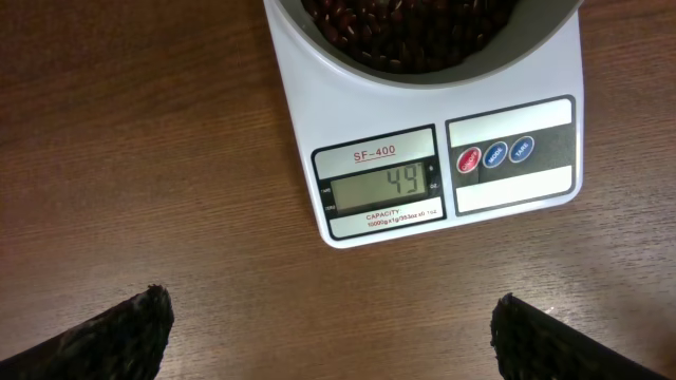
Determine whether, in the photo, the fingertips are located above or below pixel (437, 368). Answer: above
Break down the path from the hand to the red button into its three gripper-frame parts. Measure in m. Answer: 0.073 meters right / 0.006 meters up / 0.107 meters forward
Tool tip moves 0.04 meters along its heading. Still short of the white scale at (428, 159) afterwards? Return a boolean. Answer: true
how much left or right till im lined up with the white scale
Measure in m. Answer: 0.050 meters right
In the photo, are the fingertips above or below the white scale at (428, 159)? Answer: below
